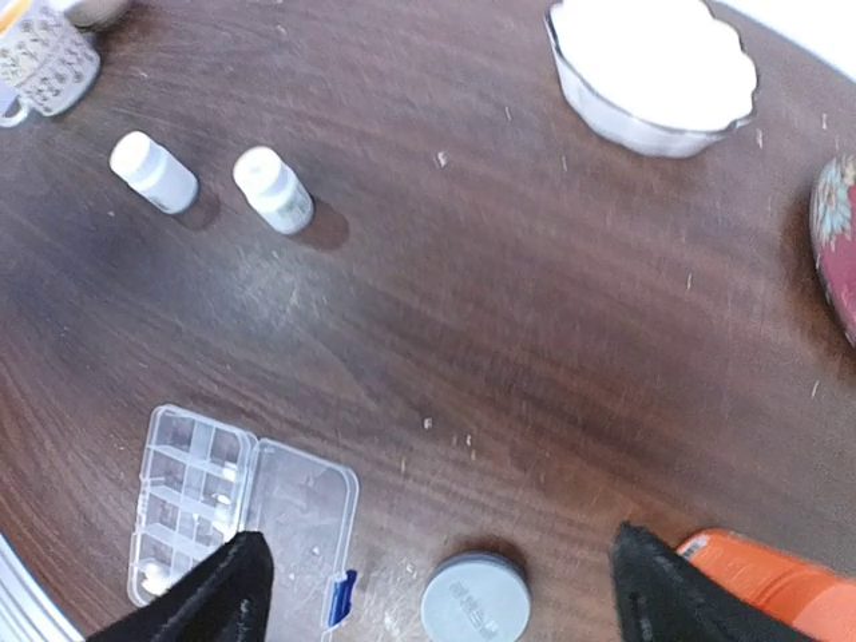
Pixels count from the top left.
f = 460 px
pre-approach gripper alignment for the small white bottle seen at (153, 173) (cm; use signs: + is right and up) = -17.4, +7.5
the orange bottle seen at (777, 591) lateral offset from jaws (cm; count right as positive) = +11.9
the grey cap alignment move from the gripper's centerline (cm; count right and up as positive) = +1.8, -10.5
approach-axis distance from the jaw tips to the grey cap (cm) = 5.1
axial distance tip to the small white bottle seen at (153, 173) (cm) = 18.4
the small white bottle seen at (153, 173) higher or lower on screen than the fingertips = higher
